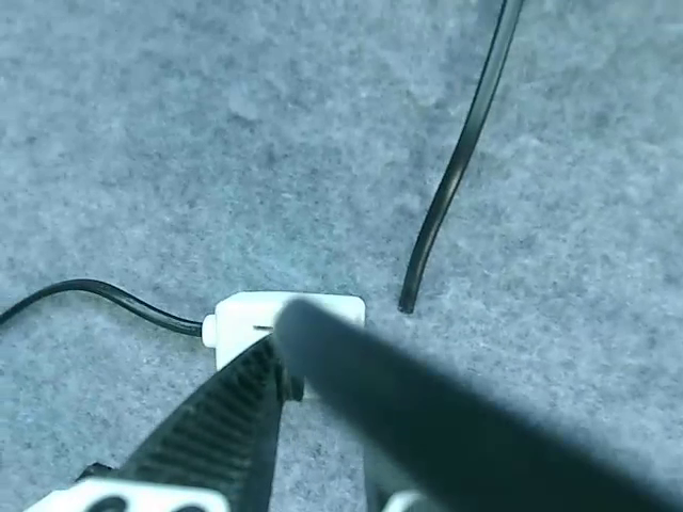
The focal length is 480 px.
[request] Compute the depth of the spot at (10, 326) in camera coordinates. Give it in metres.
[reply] It's about 0.176 metres away.
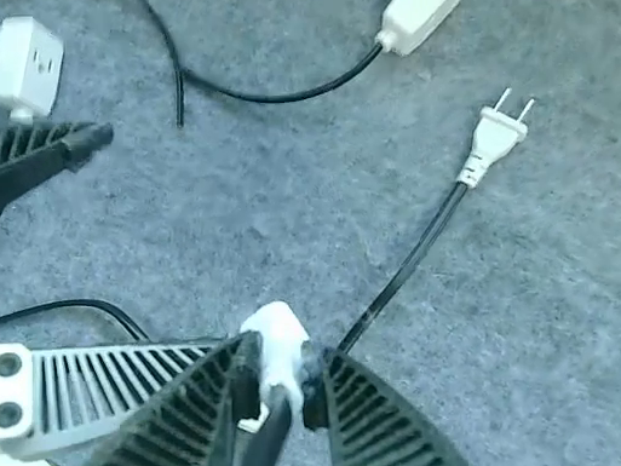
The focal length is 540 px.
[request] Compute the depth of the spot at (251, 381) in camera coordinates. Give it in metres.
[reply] It's about 0.112 metres away.
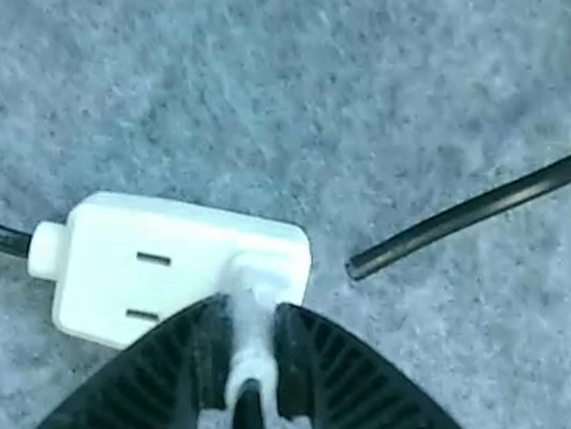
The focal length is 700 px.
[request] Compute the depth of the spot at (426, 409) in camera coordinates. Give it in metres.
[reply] It's about 0.098 metres away.
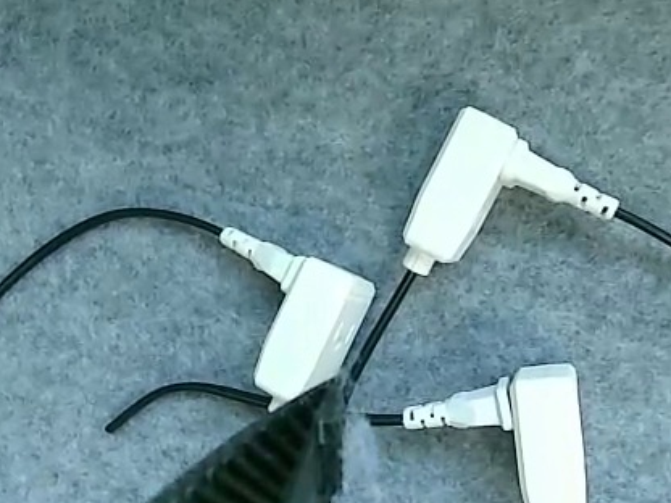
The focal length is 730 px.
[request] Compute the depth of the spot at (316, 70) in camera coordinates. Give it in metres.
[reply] It's about 0.280 metres away.
